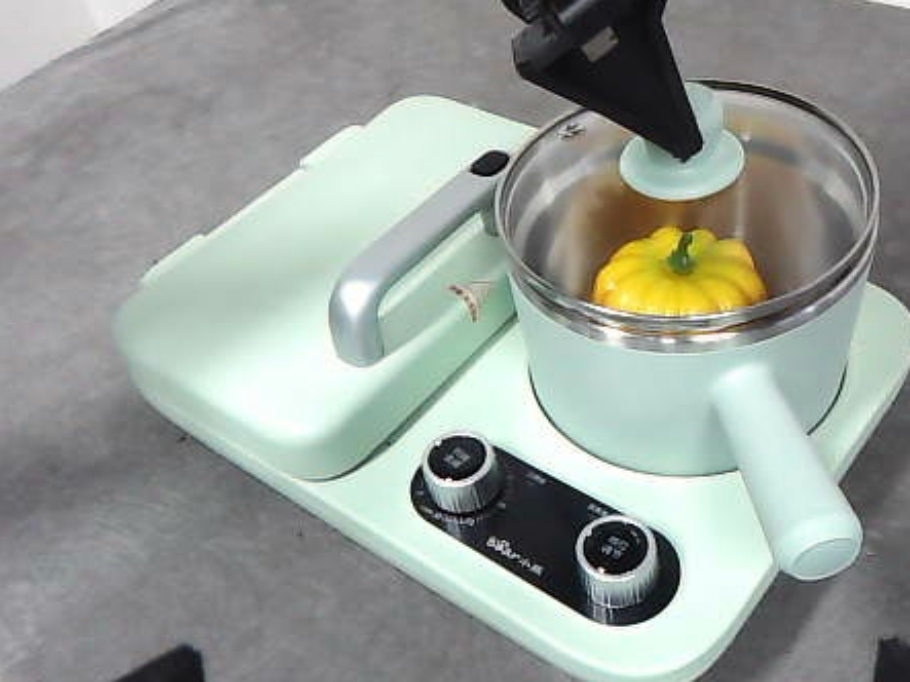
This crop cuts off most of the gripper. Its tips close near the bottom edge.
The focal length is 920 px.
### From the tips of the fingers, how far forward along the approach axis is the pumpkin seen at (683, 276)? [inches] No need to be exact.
12 inches.

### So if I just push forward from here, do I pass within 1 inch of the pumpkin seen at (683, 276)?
No.

